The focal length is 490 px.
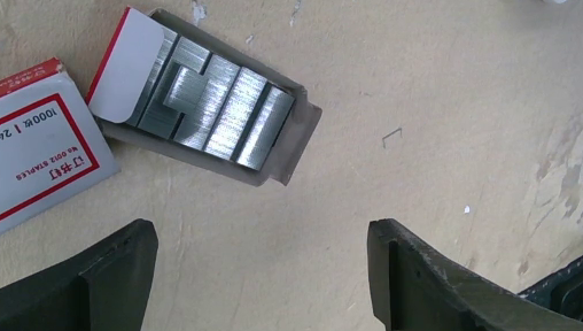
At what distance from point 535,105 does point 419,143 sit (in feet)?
0.343

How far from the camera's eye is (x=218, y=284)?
0.218 m

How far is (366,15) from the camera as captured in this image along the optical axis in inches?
8.40

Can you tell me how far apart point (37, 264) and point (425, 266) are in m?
0.134

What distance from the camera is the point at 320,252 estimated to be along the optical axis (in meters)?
0.247

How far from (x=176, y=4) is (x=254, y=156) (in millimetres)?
64

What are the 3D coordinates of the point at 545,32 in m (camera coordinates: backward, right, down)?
(-0.291, 0.153, -0.080)

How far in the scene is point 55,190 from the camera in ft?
0.491

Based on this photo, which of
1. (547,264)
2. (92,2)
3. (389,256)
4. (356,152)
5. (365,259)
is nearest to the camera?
(389,256)

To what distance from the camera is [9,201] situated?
0.143 metres

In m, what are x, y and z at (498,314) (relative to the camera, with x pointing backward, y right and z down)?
(-0.079, 0.033, 0.024)

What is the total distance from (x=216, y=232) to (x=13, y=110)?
95 millimetres

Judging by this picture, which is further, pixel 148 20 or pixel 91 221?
pixel 91 221

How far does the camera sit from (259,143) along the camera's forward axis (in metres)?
0.195

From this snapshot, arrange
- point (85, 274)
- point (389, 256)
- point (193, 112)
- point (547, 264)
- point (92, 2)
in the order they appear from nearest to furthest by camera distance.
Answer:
point (85, 274) → point (389, 256) → point (92, 2) → point (193, 112) → point (547, 264)

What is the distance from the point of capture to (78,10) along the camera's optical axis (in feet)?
0.495

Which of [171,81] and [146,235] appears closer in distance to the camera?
[146,235]

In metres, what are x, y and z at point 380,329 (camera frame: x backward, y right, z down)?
(-0.298, 0.053, 0.098)

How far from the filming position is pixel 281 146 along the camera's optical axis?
202 mm

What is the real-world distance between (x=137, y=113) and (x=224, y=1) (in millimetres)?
52

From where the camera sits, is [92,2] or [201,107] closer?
[92,2]

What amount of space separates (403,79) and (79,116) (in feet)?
0.498

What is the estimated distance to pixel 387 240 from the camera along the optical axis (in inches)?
5.27
